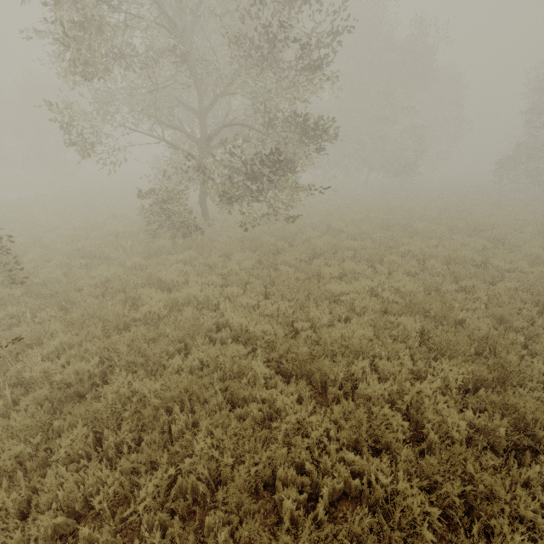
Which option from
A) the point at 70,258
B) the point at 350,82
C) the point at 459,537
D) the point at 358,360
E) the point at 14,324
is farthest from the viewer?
the point at 350,82

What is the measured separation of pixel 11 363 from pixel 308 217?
14.0 m

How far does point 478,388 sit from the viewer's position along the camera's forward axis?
4789 millimetres

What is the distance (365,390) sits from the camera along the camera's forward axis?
432 centimetres

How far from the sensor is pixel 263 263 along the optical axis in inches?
390

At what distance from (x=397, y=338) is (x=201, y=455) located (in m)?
4.54

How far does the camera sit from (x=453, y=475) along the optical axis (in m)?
3.28

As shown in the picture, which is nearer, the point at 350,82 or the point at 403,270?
the point at 403,270

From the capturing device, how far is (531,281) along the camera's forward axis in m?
7.66

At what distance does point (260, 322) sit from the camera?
6.00 metres

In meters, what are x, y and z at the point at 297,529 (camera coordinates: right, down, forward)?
(0.28, 2.91, 3.07)

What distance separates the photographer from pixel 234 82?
9570 millimetres

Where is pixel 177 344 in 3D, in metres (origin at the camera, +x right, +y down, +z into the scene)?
(-1.98, 1.52, 5.67)

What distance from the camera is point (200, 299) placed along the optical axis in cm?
683

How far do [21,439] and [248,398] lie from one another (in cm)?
310

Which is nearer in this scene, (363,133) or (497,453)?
(497,453)

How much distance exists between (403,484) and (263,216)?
767 centimetres

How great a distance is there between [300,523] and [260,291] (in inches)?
209

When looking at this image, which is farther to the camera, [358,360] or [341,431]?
[358,360]

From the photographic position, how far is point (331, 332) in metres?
5.66

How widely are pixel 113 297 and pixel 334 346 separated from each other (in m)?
6.22

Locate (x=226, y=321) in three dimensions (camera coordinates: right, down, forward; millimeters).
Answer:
(-1089, 1191, 6516)

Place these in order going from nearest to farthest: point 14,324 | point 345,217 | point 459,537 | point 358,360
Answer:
point 459,537, point 358,360, point 14,324, point 345,217
